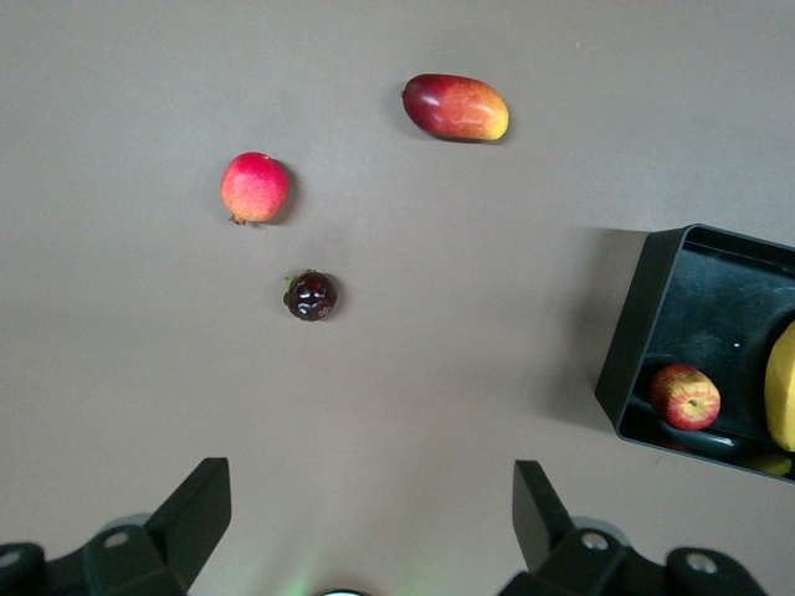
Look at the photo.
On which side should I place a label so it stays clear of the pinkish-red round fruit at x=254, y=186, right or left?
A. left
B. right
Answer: B
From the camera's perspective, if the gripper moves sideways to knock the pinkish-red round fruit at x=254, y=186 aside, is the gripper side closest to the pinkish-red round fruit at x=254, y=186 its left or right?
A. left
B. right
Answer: A
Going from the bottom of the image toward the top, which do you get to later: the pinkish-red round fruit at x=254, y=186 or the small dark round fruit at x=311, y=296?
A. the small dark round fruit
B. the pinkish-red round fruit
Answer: B
